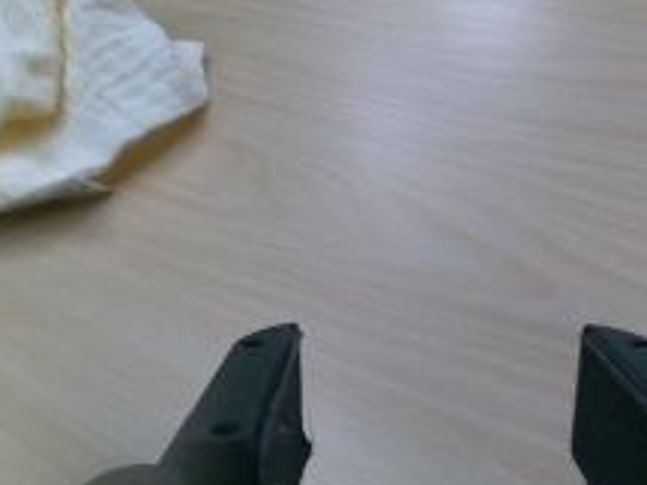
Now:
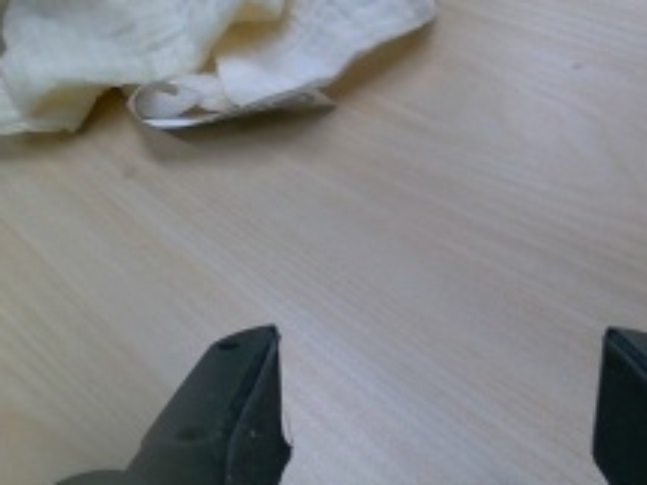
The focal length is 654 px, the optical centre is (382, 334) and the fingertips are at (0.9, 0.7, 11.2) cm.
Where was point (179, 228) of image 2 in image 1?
out of view
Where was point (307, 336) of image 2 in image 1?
[80, 413]
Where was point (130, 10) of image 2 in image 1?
out of view
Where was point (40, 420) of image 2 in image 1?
out of view
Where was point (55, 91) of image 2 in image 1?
out of view
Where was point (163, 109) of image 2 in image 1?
out of view
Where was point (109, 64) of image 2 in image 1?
out of view
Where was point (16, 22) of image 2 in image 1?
out of view
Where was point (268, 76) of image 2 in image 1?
[41, 169]
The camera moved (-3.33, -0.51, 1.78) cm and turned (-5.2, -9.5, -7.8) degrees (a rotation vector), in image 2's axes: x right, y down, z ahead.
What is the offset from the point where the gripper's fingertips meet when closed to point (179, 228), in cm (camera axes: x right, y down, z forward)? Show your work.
Same point in image 1: out of view, so can't triangulate
Depth by eye ≈ 20.6 cm
Right of the camera = (x - centre x) × depth / focal length = (179 - 382) × 20.6 / 654 = -6.4 cm
Down from the camera = (y - centre y) × depth / focal length = (228 - 334) × 20.6 / 654 = -3.3 cm
Offset = (right, down, depth) - fingertips = (-6.4, -3.3, 20.6) - (0.9, 0.7, 11.2) = (-7.3, -4.0, 9.4) cm
Between the fingers? no
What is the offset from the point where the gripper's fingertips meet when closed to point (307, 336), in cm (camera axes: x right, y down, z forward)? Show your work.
Same point in image 1: (80, 413)
Lens distortion: small
Without the rotation = (80, 413) rotated by (5.2, 9.5, 7.8) degrees = (201, 319)
Parallax in x = 201 - 307 = -106 px
Pixels from centre = 201 - 382 = -181 px
Depth = (focal length × move right - pixels from centre × move ahead) / parallax = (654 × (-3.33) - (-181) × 1.78) / (-106) = (-2177.82 - (-322.18)) / (-106) = -1855.64 / (-106) = 17.5 cm
Right of the camera = (x - centre x) × depth / focal length = (307 - 382) × 17.5 / 654 = -2.0 cm
Down from the camera = (y - centre y) × depth / focal length = (336 - 334) × 17.5 / 654 = 0.1 cm
Offset = (right, down, depth) - fingertips = (-2.0, 0.1, 17.5) - (0.9, 0.7, 11.2) = (-2.9, -0.6, 6.3) cm
Between the fingers? no
